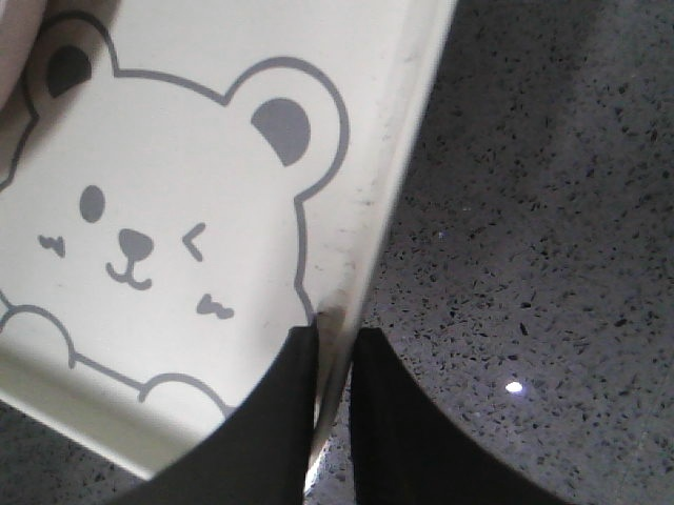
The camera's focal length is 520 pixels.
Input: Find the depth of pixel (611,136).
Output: 18.9 cm
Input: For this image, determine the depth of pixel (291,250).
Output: 13.6 cm
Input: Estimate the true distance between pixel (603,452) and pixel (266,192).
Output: 14.6 cm
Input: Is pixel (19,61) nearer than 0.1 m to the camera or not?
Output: no
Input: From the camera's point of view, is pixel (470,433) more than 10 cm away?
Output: yes
